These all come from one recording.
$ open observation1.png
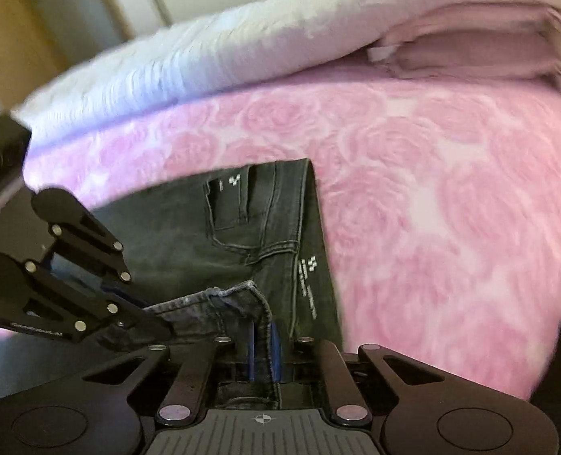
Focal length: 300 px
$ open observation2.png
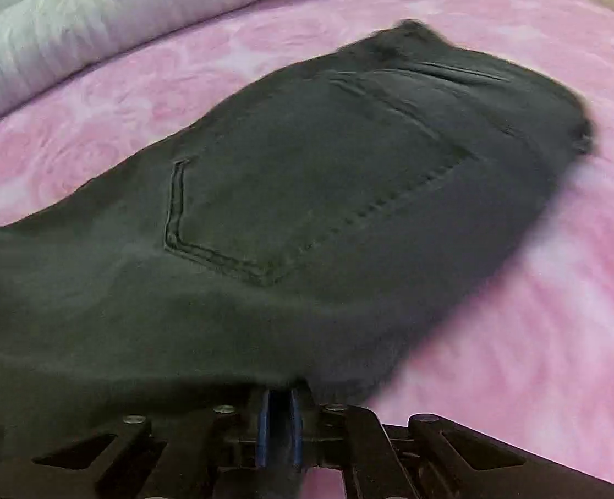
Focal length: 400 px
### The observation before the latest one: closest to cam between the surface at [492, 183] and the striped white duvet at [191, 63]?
The surface at [492, 183].

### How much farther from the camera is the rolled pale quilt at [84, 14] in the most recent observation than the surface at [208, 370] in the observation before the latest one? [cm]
33.1 centimeters.

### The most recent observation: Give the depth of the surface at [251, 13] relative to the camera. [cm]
47.0 centimeters.

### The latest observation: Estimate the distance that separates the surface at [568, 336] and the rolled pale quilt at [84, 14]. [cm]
58.8 centimeters.

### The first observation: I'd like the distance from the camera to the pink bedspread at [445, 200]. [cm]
28.4 centimeters.

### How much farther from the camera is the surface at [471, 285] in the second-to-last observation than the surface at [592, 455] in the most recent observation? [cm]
7.9 centimeters.

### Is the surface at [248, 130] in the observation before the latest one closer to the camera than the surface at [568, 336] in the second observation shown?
Nope.

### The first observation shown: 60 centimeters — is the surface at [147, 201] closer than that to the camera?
Yep.

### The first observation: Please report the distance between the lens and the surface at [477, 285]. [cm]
22.4 centimeters.

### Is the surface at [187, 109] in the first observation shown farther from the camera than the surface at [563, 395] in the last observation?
Yep.

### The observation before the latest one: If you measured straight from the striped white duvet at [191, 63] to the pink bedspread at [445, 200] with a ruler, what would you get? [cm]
49.3 centimeters.

